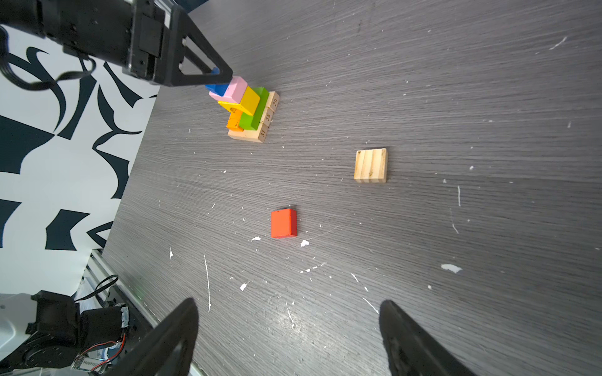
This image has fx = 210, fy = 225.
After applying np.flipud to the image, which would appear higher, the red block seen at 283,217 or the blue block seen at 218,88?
the red block
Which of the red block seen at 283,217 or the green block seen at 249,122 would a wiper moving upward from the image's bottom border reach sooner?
the red block
